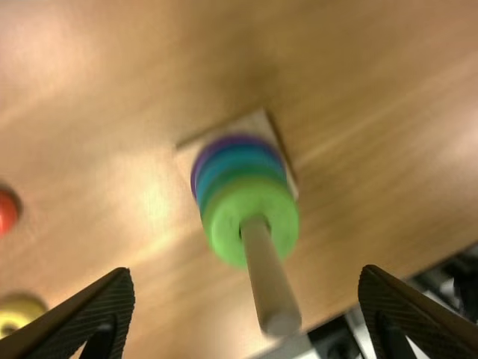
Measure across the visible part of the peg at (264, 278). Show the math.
True span ≈ 1.4 cm
Edge pixels: (251, 282), (285, 272)
Apparent span = √((285 - 251)² + (282 - 272)²) = 35 px
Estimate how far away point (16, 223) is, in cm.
26.3
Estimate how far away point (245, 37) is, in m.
0.237
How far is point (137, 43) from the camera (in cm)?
22.9
